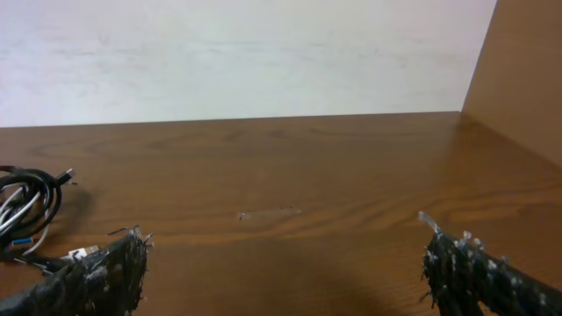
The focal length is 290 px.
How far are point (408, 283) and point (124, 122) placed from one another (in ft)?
1.899

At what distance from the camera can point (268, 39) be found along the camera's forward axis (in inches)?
21.52

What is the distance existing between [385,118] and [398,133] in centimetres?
7.3

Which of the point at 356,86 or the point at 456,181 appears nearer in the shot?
the point at 456,181

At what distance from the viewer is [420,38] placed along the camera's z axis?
0.587 m

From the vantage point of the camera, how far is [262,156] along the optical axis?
48.4 cm

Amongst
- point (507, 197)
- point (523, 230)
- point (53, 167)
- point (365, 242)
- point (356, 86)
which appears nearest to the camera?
point (365, 242)

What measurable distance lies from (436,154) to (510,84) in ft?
0.746

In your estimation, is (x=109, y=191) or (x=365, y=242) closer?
(x=365, y=242)

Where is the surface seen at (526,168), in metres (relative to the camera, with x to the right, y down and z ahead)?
(0.418, 0.021, 0.475)

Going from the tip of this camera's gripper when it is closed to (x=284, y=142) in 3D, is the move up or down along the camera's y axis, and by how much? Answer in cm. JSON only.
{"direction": "up", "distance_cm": 6.0}

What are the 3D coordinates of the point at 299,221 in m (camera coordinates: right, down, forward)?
(0.026, 0.081, 0.354)

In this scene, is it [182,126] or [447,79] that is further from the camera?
[447,79]

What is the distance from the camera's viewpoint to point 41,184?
0.330 metres

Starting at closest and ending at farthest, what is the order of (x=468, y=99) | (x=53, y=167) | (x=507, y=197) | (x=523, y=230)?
(x=523, y=230) → (x=507, y=197) → (x=53, y=167) → (x=468, y=99)

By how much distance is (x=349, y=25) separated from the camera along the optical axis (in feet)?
1.818

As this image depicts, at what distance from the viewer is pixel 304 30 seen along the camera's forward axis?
0.547m

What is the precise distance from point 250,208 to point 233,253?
0.074 metres

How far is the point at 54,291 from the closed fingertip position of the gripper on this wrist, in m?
0.059

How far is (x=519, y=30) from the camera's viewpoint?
53.4 centimetres

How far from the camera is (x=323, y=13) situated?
53.7cm

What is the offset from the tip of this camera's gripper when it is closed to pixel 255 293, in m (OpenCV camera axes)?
(-0.022, 0.095, 0.173)

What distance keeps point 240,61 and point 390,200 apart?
0.378 metres

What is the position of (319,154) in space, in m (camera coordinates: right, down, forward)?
(0.071, -0.003, 0.495)

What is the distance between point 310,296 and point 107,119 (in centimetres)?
53.6

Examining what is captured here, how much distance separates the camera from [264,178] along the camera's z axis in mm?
430

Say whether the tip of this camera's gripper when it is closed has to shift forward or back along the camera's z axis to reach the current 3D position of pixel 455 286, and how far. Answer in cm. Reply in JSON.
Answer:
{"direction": "back", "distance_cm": 2.0}
